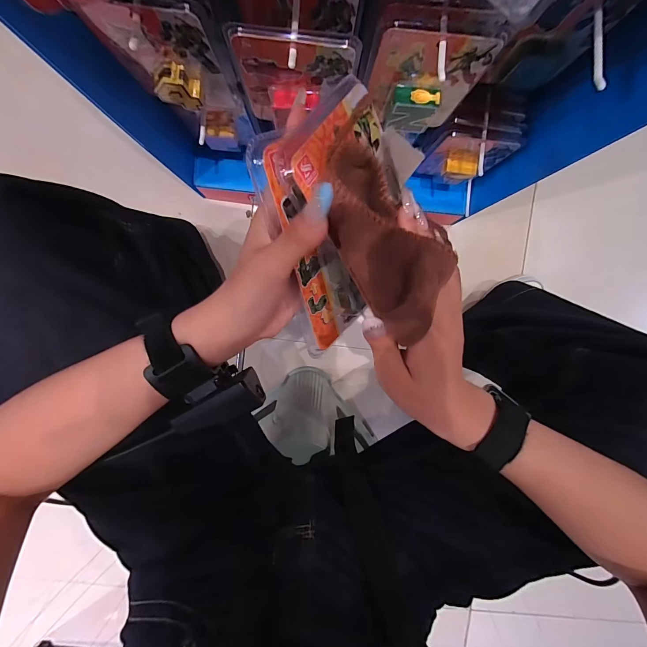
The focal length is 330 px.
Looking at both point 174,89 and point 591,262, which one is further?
point 591,262

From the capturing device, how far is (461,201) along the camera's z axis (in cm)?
65.1

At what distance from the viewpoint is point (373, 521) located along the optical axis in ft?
1.087

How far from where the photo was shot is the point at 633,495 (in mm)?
232

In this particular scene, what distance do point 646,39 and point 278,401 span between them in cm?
63.7

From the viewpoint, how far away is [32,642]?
0.726 m

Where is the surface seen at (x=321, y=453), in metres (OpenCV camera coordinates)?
(-0.003, 0.184, 0.463)

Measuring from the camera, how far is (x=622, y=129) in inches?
13.41

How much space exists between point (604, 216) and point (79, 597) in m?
1.610

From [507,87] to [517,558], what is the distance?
559 millimetres

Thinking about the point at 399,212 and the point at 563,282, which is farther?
the point at 563,282

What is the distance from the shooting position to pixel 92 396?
0.713ft

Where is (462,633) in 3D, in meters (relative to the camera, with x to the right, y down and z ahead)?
(0.347, 0.775, 0.817)

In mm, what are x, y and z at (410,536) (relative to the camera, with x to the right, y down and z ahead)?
(86, 210, 323)

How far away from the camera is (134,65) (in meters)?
0.357

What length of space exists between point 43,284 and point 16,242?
3.3 cm

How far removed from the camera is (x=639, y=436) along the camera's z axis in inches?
10.43

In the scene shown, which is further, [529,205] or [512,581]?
[529,205]

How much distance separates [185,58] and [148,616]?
55.0 centimetres

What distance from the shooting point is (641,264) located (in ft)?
2.585

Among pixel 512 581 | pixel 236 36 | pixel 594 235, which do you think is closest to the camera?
pixel 236 36

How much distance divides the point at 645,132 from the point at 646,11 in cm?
58.0

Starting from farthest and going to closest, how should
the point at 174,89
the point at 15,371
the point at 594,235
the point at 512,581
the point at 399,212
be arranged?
1. the point at 594,235
2. the point at 174,89
3. the point at 512,581
4. the point at 15,371
5. the point at 399,212
